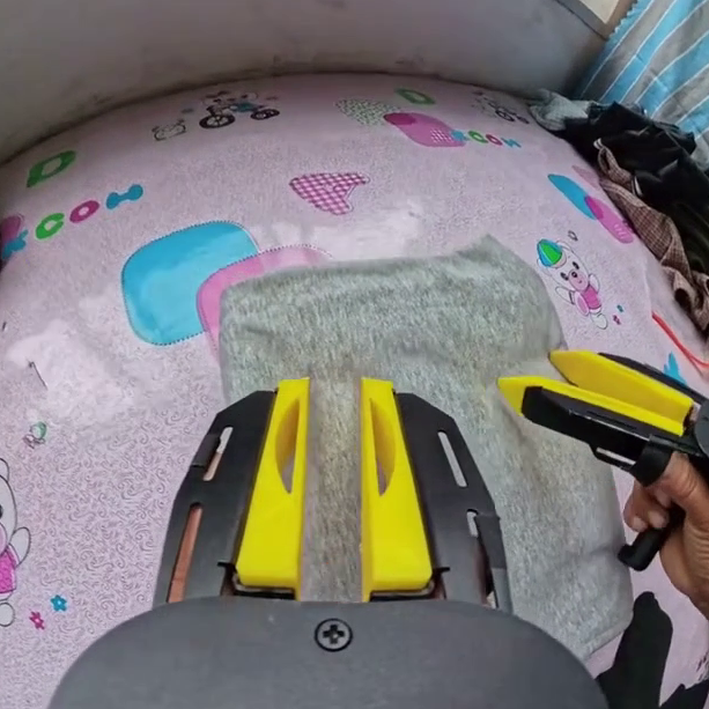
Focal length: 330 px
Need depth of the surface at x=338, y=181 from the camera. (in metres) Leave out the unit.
0.435
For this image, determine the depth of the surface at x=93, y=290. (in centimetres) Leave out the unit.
28.8
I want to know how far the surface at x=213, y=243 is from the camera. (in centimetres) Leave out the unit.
34.3
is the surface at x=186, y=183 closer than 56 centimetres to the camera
yes
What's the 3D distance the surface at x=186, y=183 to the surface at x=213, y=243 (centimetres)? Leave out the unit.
14.1
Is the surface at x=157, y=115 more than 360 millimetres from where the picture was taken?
yes
